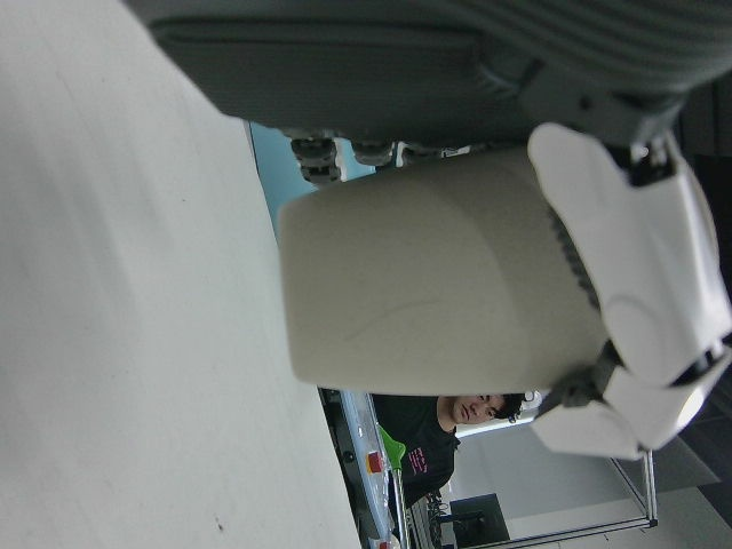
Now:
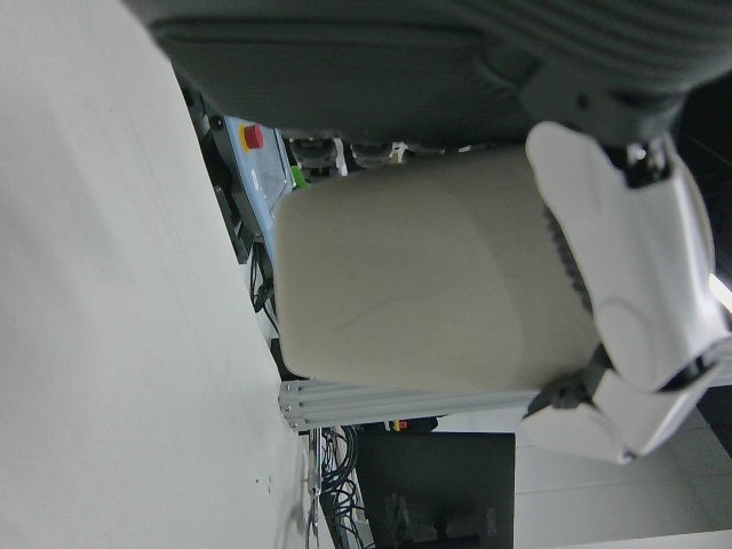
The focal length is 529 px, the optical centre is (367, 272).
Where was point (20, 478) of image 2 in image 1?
out of view
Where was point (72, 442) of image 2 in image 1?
out of view
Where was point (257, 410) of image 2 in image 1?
out of view
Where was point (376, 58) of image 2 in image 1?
on the gripper
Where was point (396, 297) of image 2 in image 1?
moved
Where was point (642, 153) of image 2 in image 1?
on the gripper
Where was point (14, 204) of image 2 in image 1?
out of view
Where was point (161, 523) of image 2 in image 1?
out of view
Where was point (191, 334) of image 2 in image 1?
out of view
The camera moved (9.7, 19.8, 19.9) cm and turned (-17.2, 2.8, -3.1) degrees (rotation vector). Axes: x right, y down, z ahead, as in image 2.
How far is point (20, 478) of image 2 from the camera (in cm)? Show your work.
Match in image 1: out of view, so can't triangulate
Depth by eye ≈ 24.7 cm
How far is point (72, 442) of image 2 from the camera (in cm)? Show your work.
Match in image 1: out of view, so can't triangulate
Depth by eye ≈ 28.7 cm
